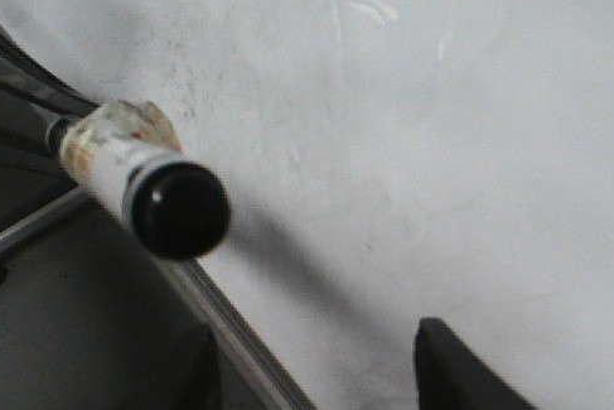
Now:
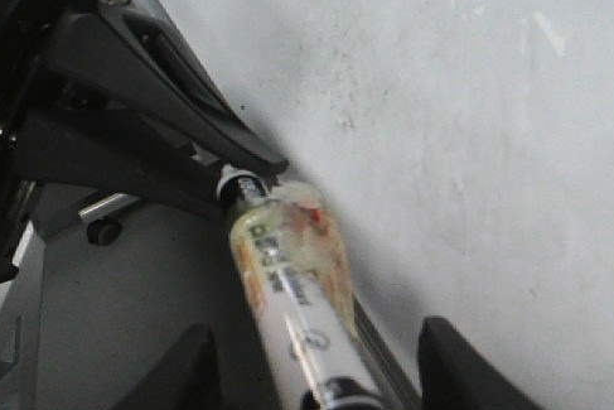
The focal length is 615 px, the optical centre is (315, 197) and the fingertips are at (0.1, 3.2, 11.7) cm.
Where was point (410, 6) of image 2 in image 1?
out of view
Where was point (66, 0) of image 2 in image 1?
out of view
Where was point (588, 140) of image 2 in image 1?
[397, 96]
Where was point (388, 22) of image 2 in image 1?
[213, 7]
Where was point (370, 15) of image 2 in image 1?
[195, 3]
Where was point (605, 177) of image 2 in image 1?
[415, 128]
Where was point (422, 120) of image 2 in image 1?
[256, 99]
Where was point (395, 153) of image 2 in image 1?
[235, 135]
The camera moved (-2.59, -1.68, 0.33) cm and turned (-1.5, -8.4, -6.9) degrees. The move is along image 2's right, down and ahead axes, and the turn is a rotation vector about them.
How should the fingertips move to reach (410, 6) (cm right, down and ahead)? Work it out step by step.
Same point in image 1: out of view, so can't triangulate
Depth by eye ≈ 26.1 cm
Right of the camera = (x - centre x) * depth / focal length = (410 - 315) * 26.1 / 615 = 4.0 cm
Down from the camera = (y - centre y) * depth / focal length = (6 - 197) * 26.1 / 615 = -8.1 cm
Offset = (right, down, depth) - fingertips = (4.0, -8.1, 26.1) - (0.1, 3.2, 11.7) = (3.9, -11.3, 14.4) cm
Would closing now pinch that exact spot? no
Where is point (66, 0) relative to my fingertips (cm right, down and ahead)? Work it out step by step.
Same point in image 1: out of view, so can't triangulate
Depth by eye ≈ 19.4 cm
Right of the camera = (x - centre x) * depth / focal length = (66 - 315) * 19.4 / 615 = -7.9 cm
Down from the camera = (y - centre y) * depth / focal length = (0 - 197) * 19.4 / 615 = -6.2 cm
Offset = (right, down, depth) - fingertips = (-7.9, -6.2, 19.4) - (0.1, 3.2, 11.7) = (-8.0, -9.4, 7.7) cm
Would closing now pinch that exact spot? no
